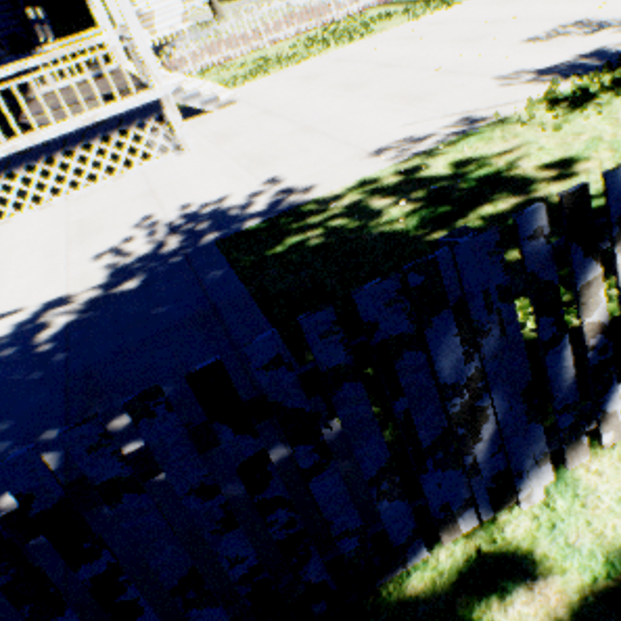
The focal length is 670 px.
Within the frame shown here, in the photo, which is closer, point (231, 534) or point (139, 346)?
point (231, 534)

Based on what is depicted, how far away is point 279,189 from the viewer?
8.11m

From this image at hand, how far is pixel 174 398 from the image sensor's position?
15.4 ft

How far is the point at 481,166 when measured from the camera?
6.54m

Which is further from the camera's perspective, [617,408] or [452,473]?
[617,408]

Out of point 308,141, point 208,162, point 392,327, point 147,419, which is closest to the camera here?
point 147,419

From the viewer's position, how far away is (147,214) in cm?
906

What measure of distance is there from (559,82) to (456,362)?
7009 mm

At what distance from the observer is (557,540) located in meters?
2.61

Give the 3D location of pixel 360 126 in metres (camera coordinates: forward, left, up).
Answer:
(9.45, -0.75, 2.59)

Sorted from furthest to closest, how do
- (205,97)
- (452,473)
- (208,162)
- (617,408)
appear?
(205,97) > (208,162) > (617,408) > (452,473)

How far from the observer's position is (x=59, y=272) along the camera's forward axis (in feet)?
26.5

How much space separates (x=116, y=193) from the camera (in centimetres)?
1071

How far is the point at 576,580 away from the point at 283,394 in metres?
1.34

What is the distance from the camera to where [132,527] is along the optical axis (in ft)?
7.32

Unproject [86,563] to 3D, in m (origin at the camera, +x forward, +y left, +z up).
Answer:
(2.23, 0.70, -0.81)

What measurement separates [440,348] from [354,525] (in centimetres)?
76

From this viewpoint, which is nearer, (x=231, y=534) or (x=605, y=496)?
(x=231, y=534)

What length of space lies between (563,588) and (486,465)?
54 centimetres

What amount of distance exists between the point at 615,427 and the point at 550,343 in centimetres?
63

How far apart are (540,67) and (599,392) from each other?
25.1 feet

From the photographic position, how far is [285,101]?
12927 mm

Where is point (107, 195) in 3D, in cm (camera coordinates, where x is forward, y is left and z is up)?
(1077, 304, 176)
